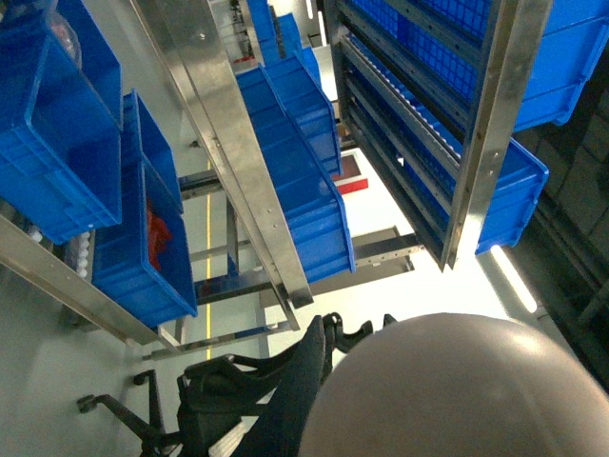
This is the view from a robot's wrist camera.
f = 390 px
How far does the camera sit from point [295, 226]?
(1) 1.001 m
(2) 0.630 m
1
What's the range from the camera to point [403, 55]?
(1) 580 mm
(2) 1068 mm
2
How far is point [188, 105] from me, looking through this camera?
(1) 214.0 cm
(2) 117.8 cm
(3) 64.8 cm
3
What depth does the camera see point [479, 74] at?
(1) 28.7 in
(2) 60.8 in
1
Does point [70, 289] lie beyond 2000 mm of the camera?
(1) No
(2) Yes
1
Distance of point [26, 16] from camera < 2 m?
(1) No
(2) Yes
2
